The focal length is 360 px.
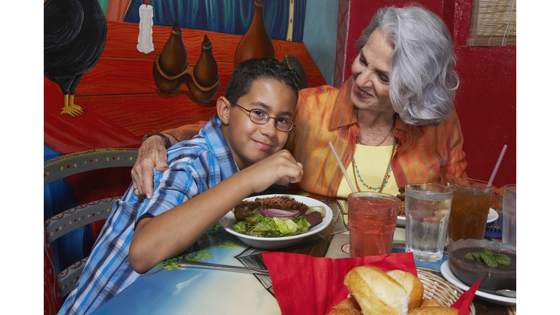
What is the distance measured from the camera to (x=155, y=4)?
1939 mm

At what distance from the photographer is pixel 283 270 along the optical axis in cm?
67

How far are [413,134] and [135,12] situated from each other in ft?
5.22

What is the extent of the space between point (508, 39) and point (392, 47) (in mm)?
1475

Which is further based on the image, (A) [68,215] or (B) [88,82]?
(B) [88,82]

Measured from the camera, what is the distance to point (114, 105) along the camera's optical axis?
72.7 inches

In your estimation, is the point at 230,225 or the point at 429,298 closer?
the point at 429,298

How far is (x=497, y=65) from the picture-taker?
8.43 feet

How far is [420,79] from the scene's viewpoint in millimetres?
1667

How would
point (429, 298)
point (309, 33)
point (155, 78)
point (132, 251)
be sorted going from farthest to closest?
point (309, 33), point (155, 78), point (132, 251), point (429, 298)

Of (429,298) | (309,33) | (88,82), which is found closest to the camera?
(429,298)

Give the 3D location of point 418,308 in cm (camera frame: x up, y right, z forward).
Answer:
(-25, 23, 60)

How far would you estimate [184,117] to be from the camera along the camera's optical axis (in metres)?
2.22

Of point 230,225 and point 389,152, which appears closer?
point 230,225

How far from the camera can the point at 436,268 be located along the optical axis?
3.00 ft

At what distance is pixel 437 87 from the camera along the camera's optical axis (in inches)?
70.7

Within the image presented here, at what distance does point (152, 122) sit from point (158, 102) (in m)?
0.12

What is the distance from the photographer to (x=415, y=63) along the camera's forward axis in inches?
63.9

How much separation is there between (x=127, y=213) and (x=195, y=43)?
1222 mm

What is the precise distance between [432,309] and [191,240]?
63cm

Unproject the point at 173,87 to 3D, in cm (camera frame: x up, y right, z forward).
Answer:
(41, -63, 213)

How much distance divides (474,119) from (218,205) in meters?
2.39

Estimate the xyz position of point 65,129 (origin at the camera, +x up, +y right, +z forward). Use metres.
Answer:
(0.13, -1.01, 1.67)
